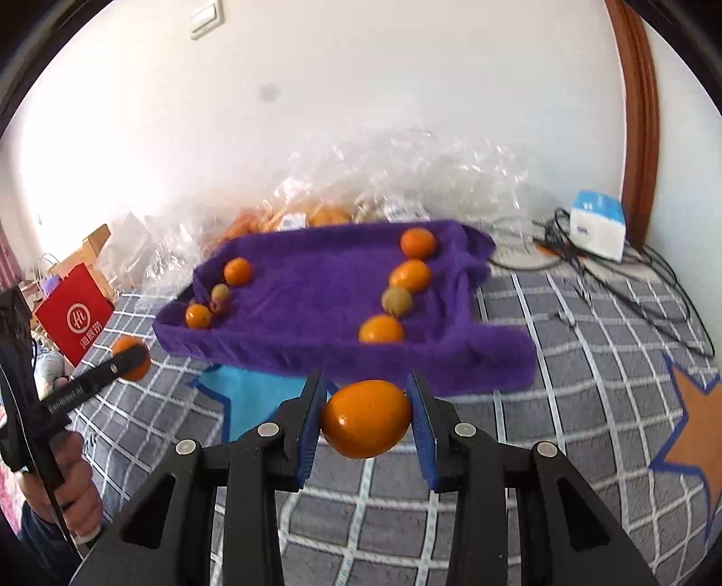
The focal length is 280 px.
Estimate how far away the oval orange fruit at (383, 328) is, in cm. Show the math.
True span ≈ 3.2 cm
Edge pixels: (359, 328), (402, 328)
Span in pixels = 402 - 359 = 43 px
Depth = focal length × true span / span in pixels = 280 × 3.2 / 43 = 20.8 cm
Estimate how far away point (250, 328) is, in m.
0.269
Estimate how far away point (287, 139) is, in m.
0.433
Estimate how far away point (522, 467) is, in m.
0.061
